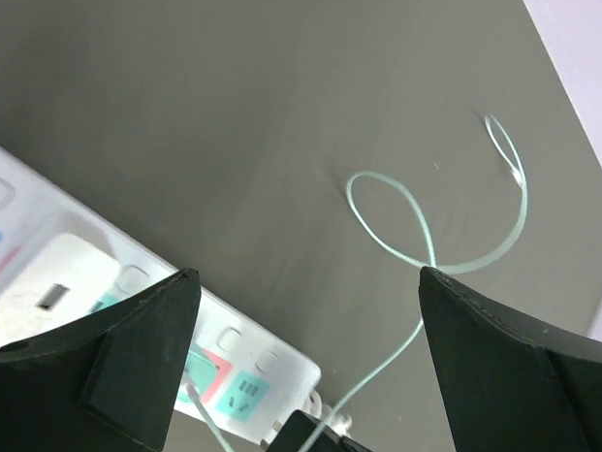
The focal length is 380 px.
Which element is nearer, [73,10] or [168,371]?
[168,371]

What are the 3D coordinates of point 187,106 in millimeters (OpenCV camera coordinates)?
(-77, -82, 259)

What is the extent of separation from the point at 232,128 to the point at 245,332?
0.151m

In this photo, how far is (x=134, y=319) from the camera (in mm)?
96

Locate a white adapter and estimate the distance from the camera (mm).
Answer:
[62, 287], 160 mm

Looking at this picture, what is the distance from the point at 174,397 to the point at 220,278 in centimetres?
17.2

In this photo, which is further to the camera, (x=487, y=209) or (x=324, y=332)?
(x=487, y=209)

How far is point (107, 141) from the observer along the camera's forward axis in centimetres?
23.7

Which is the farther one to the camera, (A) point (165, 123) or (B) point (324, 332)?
(B) point (324, 332)

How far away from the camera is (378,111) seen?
1.157ft

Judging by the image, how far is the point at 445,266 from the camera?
0.453m

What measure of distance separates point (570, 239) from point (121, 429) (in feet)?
2.456

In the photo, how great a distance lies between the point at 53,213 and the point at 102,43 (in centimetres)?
10.7

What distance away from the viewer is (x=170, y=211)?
10.43 inches

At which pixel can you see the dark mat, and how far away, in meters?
(378, 301), 0.399 meters

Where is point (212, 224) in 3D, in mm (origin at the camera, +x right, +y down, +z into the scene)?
(-66, -1, 284)

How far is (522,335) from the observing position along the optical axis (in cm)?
8.1

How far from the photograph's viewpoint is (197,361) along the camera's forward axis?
219mm

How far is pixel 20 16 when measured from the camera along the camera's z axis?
20.4 cm
